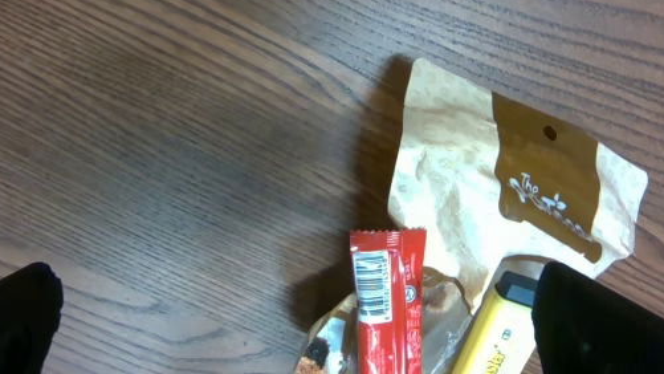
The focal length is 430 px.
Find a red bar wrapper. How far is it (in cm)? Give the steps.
Location: (387, 252)
Edge pixels: (358, 301), (420, 301)
Span in pixels = 420 − 358 = 62 px
Physical span ≈ 2.8 cm
Distance = focal length × physical span / span in pixels = 430 × 2.8 / 62 = 19.4 cm
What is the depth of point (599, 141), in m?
0.23
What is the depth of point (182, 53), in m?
0.21
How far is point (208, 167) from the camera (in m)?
0.22
